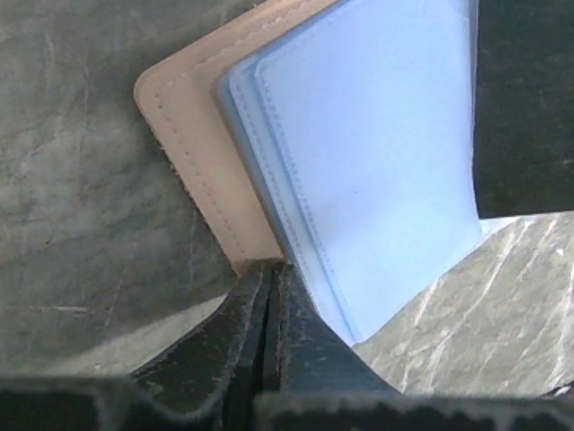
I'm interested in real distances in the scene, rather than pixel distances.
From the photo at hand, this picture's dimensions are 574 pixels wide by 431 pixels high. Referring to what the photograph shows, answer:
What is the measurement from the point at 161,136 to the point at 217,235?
0.029m

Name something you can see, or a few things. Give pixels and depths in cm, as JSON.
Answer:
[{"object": "open card holder", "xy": [348, 136], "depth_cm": 13.2}]

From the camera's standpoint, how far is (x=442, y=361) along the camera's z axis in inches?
8.79

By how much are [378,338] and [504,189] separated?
63 mm

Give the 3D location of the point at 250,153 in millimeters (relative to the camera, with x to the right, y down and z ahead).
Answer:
(-7, -12, 123)

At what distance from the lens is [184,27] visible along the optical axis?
11.4cm

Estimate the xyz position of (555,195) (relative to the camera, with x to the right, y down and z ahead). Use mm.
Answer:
(74, -5, 168)

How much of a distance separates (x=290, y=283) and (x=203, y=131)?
0.035 meters

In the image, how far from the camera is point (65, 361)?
0.455 feet

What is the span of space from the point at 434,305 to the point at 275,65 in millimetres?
117

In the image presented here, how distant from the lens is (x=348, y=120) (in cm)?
13.0

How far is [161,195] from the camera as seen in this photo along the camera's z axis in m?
0.130

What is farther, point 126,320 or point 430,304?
point 430,304

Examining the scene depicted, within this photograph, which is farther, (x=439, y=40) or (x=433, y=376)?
(x=433, y=376)

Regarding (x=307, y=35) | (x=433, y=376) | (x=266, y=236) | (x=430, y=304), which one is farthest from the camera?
(x=433, y=376)

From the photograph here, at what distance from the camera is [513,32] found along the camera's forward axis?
0.439 ft

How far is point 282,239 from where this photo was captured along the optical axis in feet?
0.461

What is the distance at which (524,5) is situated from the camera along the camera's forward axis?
0.129m
